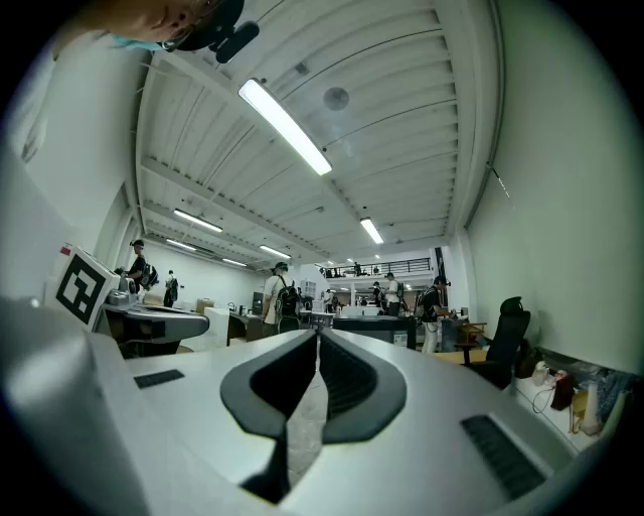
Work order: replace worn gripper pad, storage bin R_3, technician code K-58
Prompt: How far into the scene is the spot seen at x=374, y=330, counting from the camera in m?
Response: 0.63

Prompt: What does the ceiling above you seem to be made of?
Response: Corrugated metal panels

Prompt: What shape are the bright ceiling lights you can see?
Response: They are long, thin rectangles.

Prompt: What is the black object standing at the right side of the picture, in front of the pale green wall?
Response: It is an office chair.

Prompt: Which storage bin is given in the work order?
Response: R_3

